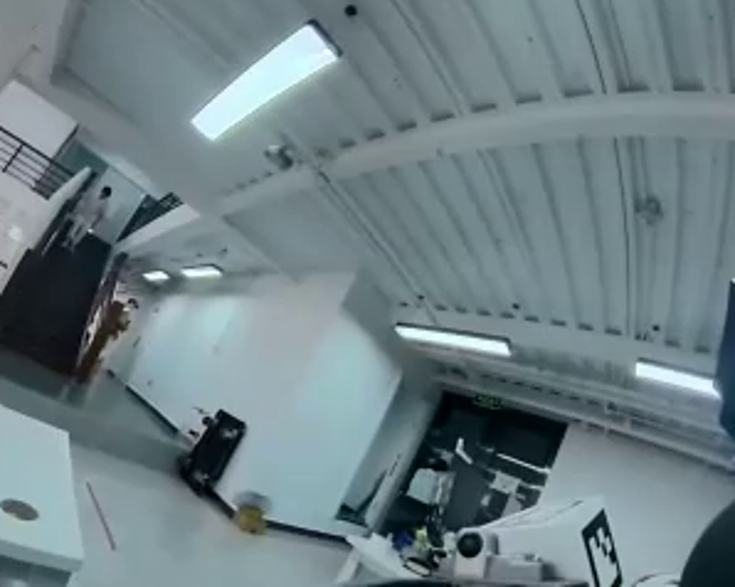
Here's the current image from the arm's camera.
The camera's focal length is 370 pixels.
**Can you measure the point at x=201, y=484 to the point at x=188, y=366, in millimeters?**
The distance is about 1976 mm.

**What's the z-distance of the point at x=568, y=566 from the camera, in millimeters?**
141 mm, roughly.

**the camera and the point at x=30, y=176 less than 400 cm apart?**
No

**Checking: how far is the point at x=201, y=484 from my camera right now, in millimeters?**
Its depth is about 3087 mm.

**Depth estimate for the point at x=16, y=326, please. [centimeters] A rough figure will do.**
About 367 cm from the camera.

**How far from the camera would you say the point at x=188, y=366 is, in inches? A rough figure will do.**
I'd estimate 183 in.

